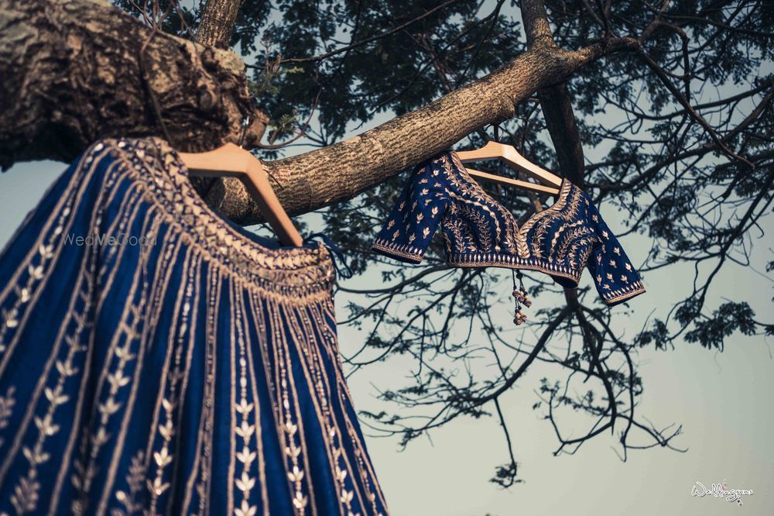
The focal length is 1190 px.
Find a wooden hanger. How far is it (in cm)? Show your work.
Location: (251, 180)
Edges: (179, 153), (303, 239)
Size in the image = sqrt((303 - 179)**2 + (239 - 153)**2) = 151 px
Actual size ~ 29.7 cm
Depth = focal length * actual size / size in the image = 1190 * 29.7 / 151 = 234.1 cm
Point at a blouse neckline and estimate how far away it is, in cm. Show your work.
Location: (507, 212)
Edges: (451, 156), (559, 211)
Size in the image = sqrt((559 - 451)**2 + (211 - 156)**2) = 121 px
Actual size ~ 30.8 cm
Depth = focal length * actual size / size in the image = 1190 * 30.8 / 121 = 302.9 cm
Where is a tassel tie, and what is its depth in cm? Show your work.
Location: (519, 298)
Edges: (518, 270), (521, 323)
Size in the image = sqrt((521 - 518)**2 + (323 - 270)**2) = 53 px
Actual size ~ 13.2 cm
Depth = focal length * actual size / size in the image = 1190 * 13.2 / 53 = 296.4 cm
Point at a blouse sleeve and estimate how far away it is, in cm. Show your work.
Location: (611, 266)
Edges: (590, 206), (624, 301)
Size in the image = sqrt((624 - 590)**2 + (301 - 206)**2) = 101 px
Actual size ~ 26.6 cm
Depth = focal length * actual size / size in the image = 1190 * 26.6 / 101 = 313.4 cm
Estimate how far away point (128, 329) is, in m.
2.05
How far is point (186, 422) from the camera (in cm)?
207.2
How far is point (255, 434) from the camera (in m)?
2.14
